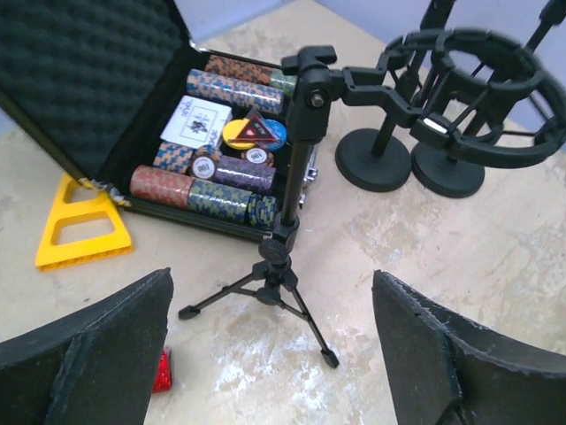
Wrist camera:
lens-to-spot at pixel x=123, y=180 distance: 0.436 m
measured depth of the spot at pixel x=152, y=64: 0.521 m
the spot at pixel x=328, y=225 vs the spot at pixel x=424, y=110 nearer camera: the spot at pixel x=424, y=110
